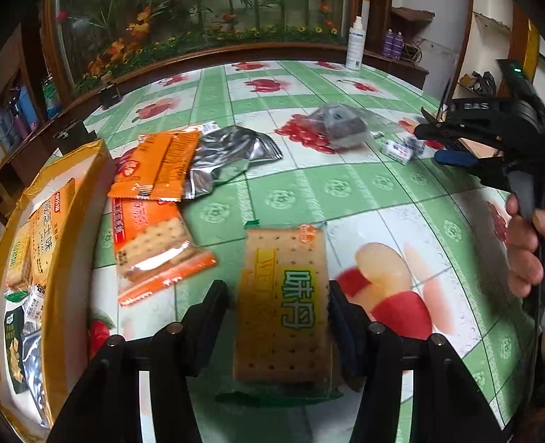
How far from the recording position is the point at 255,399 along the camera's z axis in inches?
3.37

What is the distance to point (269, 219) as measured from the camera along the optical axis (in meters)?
0.159

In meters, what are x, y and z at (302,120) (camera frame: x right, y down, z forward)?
(0.037, -0.127, 0.252)

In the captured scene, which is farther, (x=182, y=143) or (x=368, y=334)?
(x=182, y=143)

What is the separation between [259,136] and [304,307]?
148mm

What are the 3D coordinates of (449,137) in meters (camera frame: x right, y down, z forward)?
(0.164, -0.080, 0.143)

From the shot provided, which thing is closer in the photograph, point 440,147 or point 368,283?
point 368,283

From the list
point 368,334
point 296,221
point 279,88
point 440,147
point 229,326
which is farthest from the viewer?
point 279,88

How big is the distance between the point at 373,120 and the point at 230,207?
165 millimetres

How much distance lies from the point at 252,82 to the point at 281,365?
1.450ft

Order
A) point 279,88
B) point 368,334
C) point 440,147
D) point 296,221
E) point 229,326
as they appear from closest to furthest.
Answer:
point 368,334 < point 229,326 < point 296,221 < point 440,147 < point 279,88

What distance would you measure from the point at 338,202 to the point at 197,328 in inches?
5.36

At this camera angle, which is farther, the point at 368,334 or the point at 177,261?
the point at 177,261

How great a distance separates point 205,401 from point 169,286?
0.075 m

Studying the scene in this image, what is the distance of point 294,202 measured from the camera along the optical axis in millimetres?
168

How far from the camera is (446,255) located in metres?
0.135

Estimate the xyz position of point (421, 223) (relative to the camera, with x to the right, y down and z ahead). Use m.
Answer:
(0.127, 0.001, 0.155)

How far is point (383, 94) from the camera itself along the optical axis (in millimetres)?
354

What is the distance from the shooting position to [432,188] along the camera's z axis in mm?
182

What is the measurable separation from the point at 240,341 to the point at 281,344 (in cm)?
2.0

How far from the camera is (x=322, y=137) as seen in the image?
8.92 inches

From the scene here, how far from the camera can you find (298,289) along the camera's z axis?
0.358ft

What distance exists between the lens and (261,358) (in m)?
0.086
